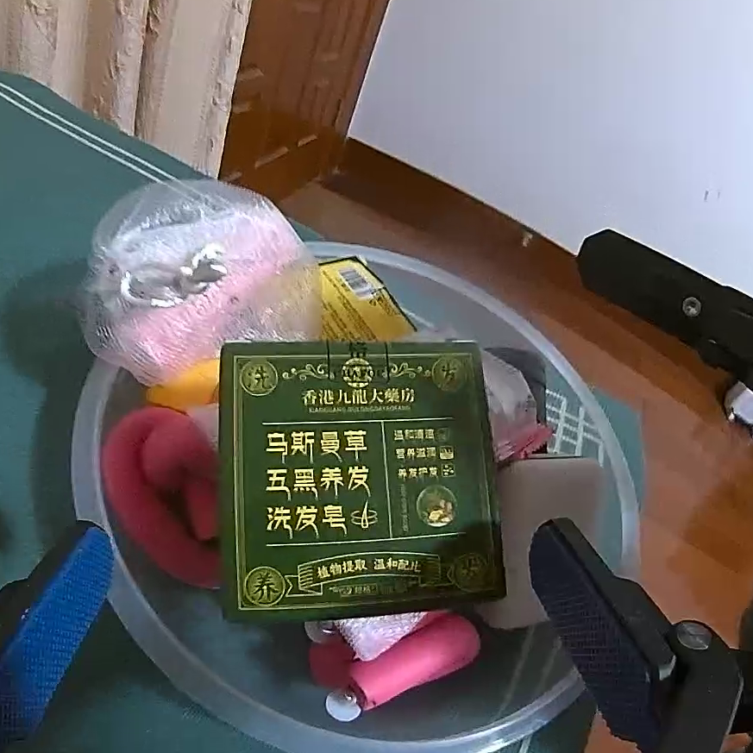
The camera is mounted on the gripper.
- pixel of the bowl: column 494, row 733
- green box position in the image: column 360, row 483
